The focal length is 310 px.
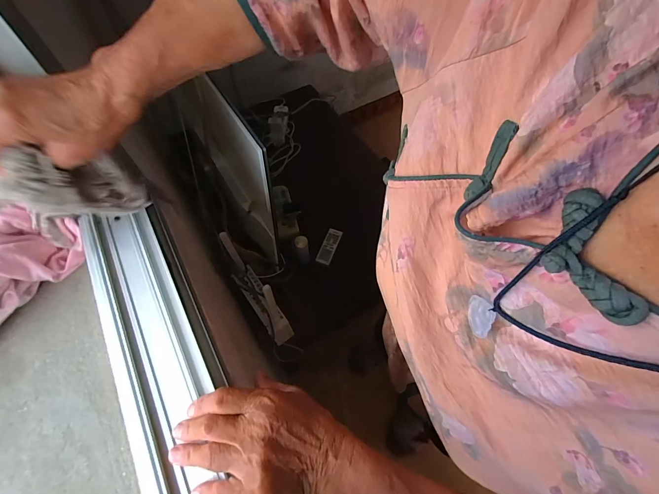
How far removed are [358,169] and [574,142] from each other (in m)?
1.072

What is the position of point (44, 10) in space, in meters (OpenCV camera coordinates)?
(-0.695, -0.576, 0.766)

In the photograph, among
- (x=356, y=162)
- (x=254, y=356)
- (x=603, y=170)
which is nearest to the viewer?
(x=603, y=170)

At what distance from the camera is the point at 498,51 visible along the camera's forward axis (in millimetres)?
182

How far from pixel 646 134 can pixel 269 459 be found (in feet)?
0.998

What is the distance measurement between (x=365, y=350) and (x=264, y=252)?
600 millimetres

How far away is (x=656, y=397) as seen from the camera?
141 millimetres

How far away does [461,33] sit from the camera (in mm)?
185

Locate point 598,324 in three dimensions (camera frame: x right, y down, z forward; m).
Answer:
(0.132, 0.038, 0.155)

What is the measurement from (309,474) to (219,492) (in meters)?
0.072

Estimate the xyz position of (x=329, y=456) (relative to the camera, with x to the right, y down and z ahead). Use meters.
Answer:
(0.000, 0.179, 0.269)

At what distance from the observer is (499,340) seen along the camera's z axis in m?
0.211

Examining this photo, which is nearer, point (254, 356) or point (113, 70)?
point (113, 70)

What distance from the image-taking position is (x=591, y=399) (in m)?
0.163

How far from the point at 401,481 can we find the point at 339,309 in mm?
822

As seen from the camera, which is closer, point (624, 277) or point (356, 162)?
point (624, 277)

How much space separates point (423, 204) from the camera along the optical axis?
22.7 centimetres

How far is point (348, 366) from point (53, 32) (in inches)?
52.52

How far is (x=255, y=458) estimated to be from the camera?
249 mm

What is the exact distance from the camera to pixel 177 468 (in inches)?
10.83

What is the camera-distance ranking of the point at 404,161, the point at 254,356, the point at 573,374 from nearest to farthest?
the point at 573,374 → the point at 404,161 → the point at 254,356

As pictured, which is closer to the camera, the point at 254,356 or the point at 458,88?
the point at 458,88

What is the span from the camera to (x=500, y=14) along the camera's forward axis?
174 mm
